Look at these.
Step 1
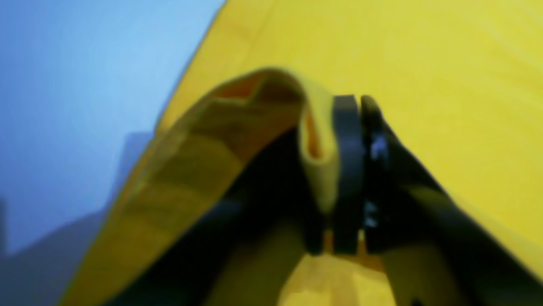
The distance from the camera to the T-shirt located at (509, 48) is 21.0 cm.
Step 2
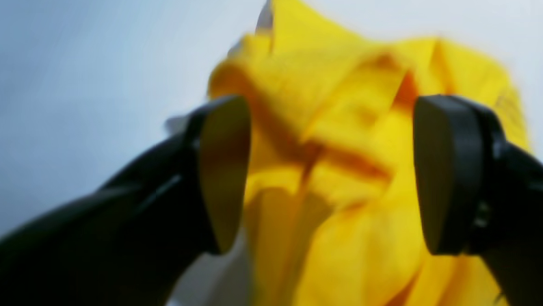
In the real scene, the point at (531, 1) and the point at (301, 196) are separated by 32.1 cm, point to point.
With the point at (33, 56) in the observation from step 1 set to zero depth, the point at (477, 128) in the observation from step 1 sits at 3.3 cm.
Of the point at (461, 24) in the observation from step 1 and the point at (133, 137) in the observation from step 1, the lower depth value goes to the point at (133, 137) in the observation from step 1.
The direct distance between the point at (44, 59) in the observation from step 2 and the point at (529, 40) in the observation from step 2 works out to 36.9 cm.
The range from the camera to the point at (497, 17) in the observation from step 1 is 21.2 cm.
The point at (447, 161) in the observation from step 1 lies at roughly 18.9 cm from the camera.
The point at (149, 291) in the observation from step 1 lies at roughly 5.9 cm from the camera.
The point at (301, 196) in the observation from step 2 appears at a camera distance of 19.0 cm.
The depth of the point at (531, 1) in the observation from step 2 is 31.9 cm.
